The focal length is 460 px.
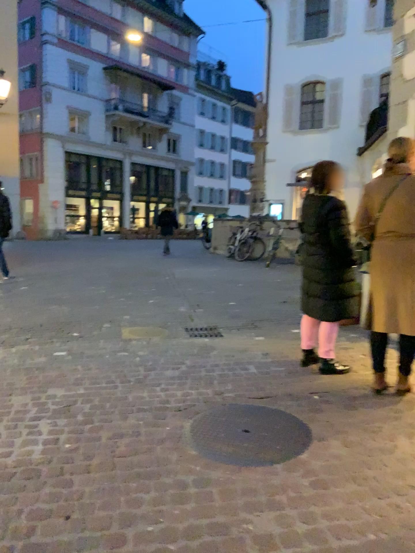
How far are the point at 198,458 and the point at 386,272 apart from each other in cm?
165

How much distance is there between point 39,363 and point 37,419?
1.07 metres

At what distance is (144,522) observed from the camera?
1.85 m

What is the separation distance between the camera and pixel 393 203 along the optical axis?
295 cm

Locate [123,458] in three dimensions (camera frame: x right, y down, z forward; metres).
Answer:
(-0.42, 0.95, 2.34)

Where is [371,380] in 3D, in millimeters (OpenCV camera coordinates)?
(1202, 799, 3350)

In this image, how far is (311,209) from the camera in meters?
3.46

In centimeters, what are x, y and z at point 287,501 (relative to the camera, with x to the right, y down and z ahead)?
(35, 99, 198)

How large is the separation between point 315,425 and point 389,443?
16.1 inches

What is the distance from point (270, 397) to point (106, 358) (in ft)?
4.94

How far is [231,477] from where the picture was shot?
7.14 feet

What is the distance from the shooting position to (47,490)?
208cm

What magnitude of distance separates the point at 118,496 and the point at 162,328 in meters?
2.85

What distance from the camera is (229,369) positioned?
3.67m

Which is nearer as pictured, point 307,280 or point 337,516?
point 337,516

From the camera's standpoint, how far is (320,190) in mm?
3404

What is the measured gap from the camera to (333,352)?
387 cm

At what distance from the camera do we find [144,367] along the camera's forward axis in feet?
12.1

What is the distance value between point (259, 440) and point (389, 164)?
6.42 feet
